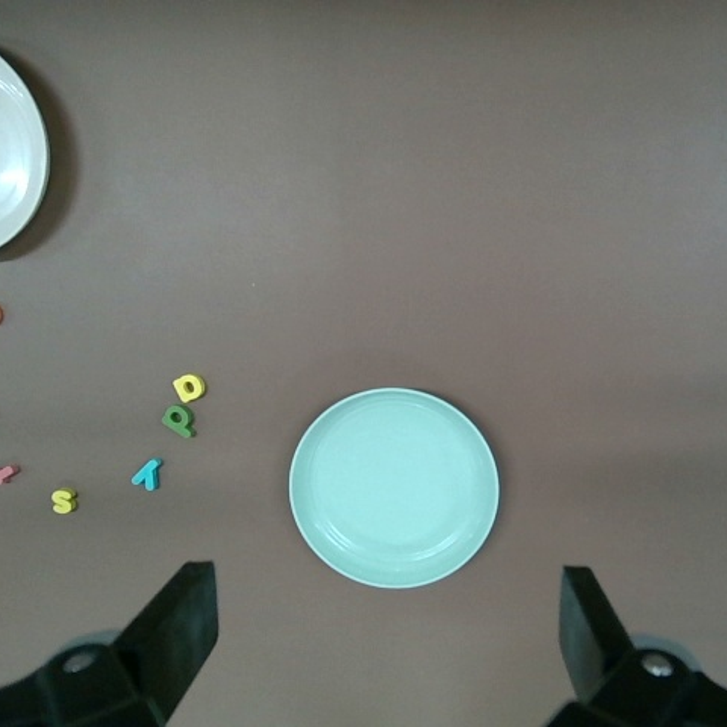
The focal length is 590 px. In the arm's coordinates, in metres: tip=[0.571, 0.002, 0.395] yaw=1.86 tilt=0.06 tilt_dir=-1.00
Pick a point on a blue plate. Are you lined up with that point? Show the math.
Blue plate: pixel (393, 470)
Going straight down, the gripper lands at: (440, 373)
Gap right in the picture ≈ -0.047 m
Gap up in the picture ≈ -0.095 m
Picture right, in the arm's axes = (cos(yaw), sin(yaw)) = (cos(1.86), sin(1.86)) = (-0.285, 0.958)
Picture up, in the arm's axes = (-sin(yaw), cos(yaw)) = (-0.958, -0.285)
Move = gap right * picture right + gap up * picture up = -0.047 * (-0.285, 0.958) + (-0.095) * (-0.958, -0.285) = (0.104, -0.018) m
Goal = tip + move = (0.571, 0.002) + (0.104, -0.018) = (0.675, -0.016) m
Length of the move = sqrt(0.104^2 + (-0.018)^2) = 0.106 m
Lined up (within 0.02 m)? 0.106 >= 0.02, so no
